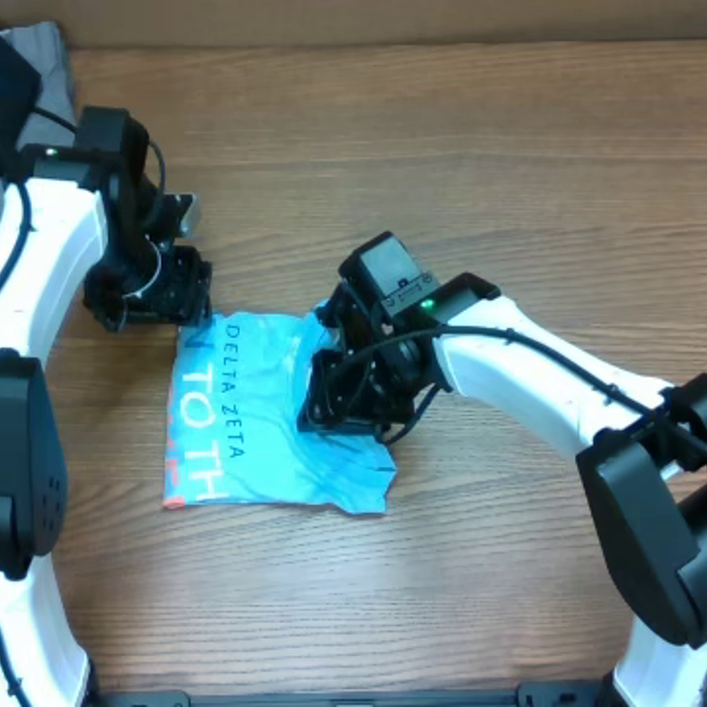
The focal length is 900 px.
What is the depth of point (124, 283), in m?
0.761
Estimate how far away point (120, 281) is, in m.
0.757
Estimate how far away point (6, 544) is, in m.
0.506
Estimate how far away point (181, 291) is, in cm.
79.3
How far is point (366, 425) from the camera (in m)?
0.804
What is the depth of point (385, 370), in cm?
77.0
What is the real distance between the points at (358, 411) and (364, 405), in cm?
0.8
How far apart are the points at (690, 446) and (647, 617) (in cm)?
10.1
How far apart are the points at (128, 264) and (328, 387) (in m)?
0.201
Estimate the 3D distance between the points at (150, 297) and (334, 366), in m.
0.175
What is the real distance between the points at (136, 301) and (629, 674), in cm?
49.7
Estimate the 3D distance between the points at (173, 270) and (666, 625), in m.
0.498
